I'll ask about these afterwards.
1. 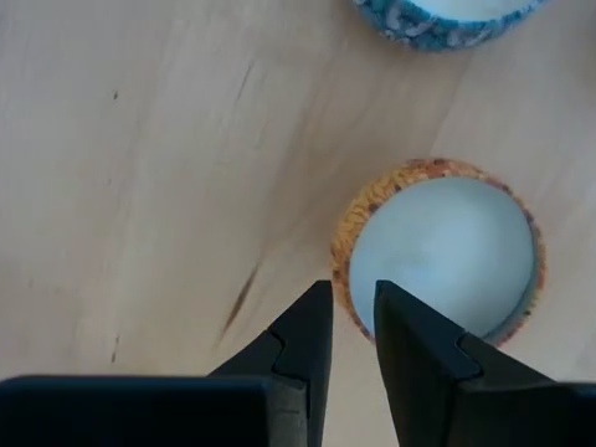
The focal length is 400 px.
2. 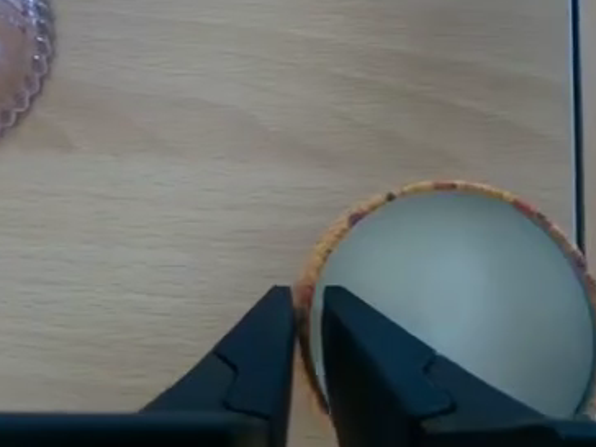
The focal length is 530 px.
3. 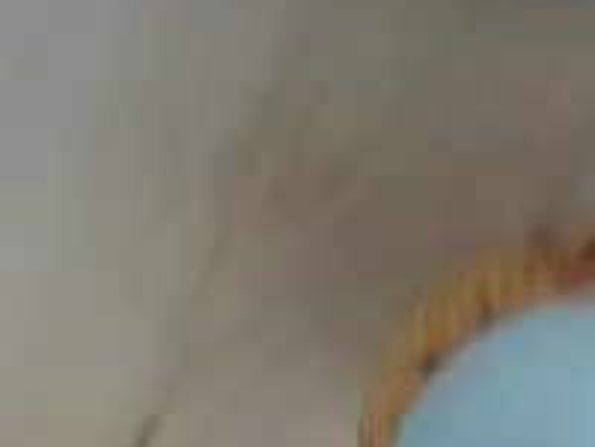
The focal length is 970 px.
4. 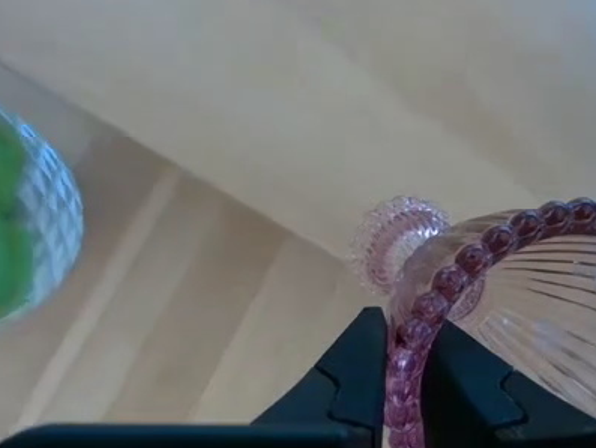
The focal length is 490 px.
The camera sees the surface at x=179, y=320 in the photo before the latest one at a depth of 15.2 centimetres.
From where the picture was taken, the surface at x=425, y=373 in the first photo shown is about 6.7 centimetres away.
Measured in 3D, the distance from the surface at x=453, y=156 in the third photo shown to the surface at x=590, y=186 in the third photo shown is 2.1 centimetres.
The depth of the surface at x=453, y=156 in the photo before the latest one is 14.1 centimetres.
